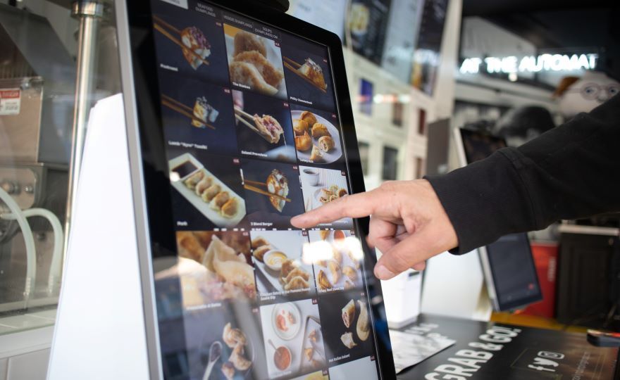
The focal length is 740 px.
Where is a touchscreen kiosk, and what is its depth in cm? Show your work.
Pixel: (506, 249)
Endpoints: (474, 131), (519, 305)
Size in pixels = √((519 - 474)² + (305 - 131)²) = 180 px
Actual size ≈ 53.0 cm
Distance from the camera = focal length × actual size / size in pixels = 740 × 53.0 / 180 = 217.9 cm
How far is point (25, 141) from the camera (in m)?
1.494
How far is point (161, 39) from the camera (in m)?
0.927
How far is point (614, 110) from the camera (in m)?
1.060
